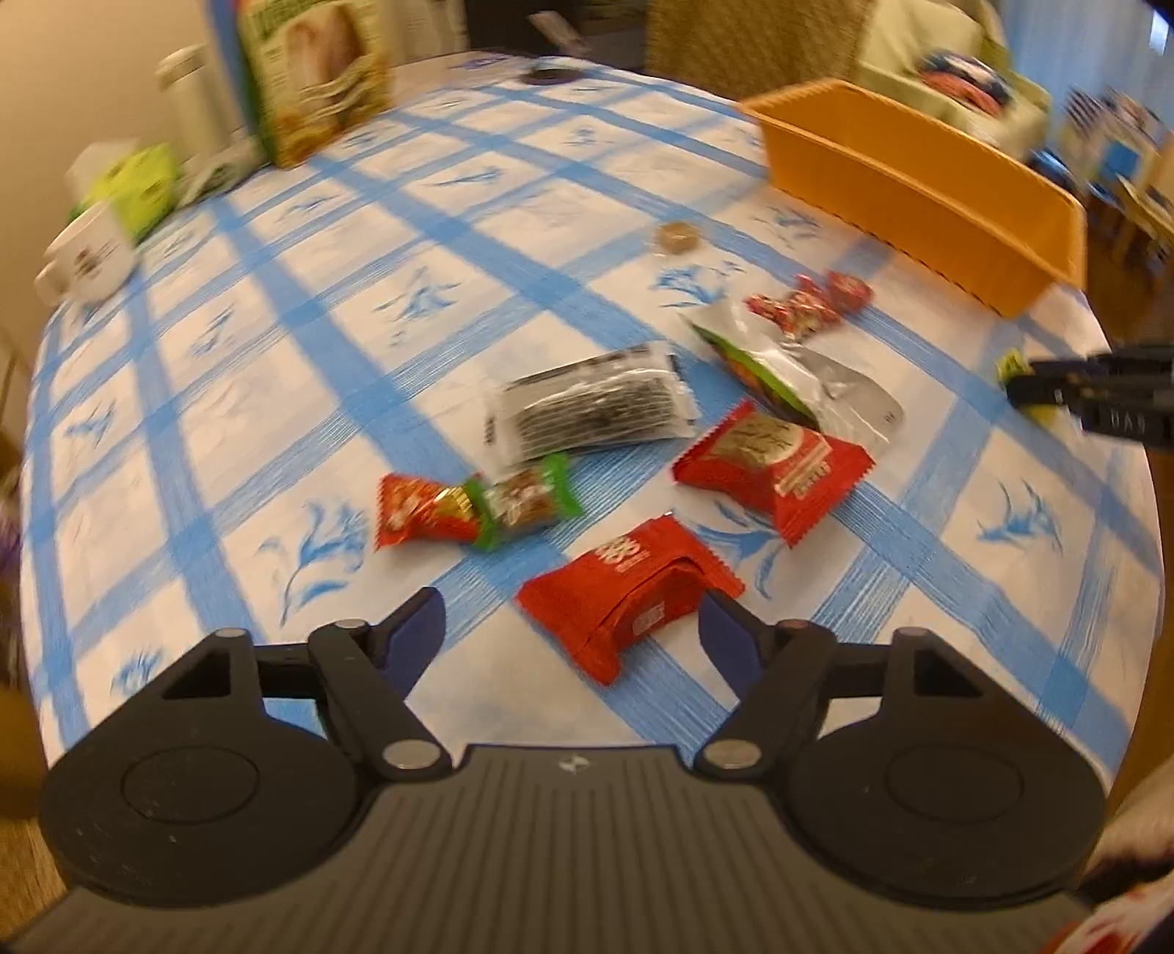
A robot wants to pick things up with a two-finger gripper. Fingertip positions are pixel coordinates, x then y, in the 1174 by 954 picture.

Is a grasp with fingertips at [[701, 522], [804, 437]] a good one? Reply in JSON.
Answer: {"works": true}

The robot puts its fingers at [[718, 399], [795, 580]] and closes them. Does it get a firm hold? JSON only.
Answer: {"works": true}

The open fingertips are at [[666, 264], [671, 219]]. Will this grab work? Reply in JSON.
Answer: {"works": true}

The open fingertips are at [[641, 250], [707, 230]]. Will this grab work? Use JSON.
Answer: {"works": true}

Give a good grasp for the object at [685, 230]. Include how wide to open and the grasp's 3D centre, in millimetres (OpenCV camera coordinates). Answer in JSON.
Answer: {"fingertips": [[645, 248], [706, 234]], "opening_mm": 46, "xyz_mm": [66, -142, 324]}

